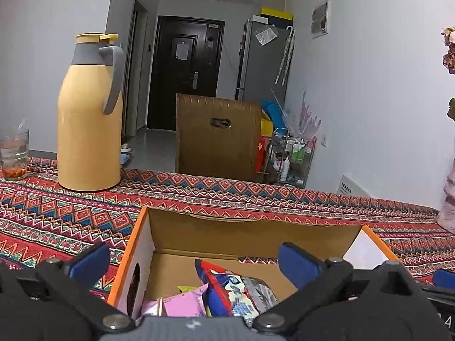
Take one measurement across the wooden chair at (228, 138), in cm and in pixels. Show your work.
Physical span ≈ 37.6 cm
Edge pixels: (176, 133), (259, 142)
Apparent span = √((259 − 176)² + (142 − 133)²) = 83 px
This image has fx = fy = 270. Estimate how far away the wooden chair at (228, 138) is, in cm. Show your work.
Distance from the camera = focal length × physical span / apparent span = 270 × 37.6 / 83 = 122.3 cm
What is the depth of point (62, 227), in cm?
37.2
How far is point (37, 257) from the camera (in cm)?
29.5
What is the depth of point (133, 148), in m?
3.49
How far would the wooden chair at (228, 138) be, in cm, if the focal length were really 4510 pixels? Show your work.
Distance from the camera = focal length × physical span / apparent span = 4510 × 37.6 / 83 = 2043.1 cm
